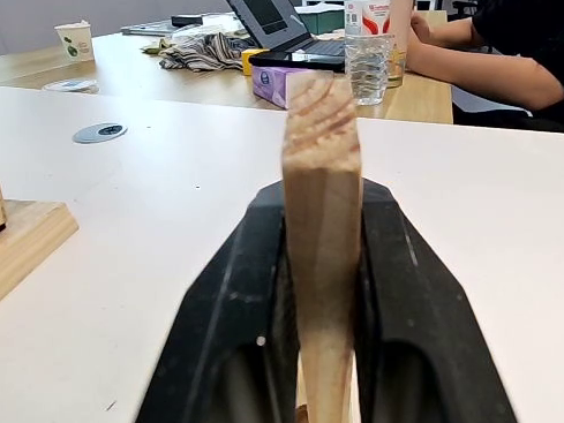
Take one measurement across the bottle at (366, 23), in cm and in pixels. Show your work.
Real size: about 6.5 cm
Opposite edges: (344, 24), (388, 23)
Size in pixels = sqrt((388 - 344)^2 + (24 - 23)^2) = 44 px
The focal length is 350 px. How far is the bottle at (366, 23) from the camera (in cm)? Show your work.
Depth = focal length * real size / size in pixels = 350 * 6.5 / 44 = 51.7 cm
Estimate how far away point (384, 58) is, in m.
0.547
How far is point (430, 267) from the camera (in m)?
0.062
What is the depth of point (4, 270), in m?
0.219
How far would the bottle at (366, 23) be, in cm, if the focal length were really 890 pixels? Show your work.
Depth = focal length * real size / size in pixels = 890 * 6.5 / 44 = 131.5 cm
